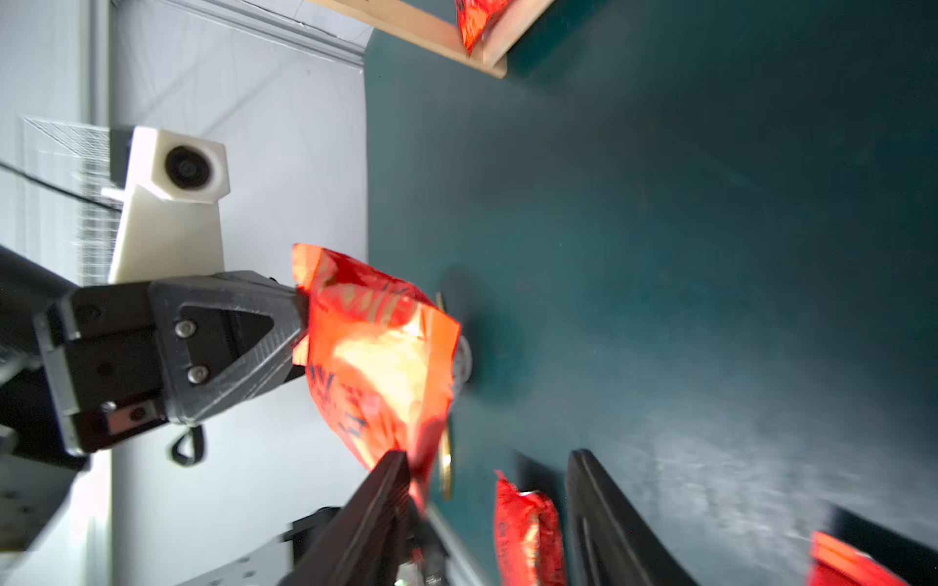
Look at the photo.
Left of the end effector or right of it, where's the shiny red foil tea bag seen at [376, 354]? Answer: left
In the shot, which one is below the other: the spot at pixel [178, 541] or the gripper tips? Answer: the spot at pixel [178, 541]
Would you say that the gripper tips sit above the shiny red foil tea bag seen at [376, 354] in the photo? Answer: no
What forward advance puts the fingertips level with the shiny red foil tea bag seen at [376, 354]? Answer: 18 millimeters
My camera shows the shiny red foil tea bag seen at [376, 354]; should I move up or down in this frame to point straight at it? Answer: up
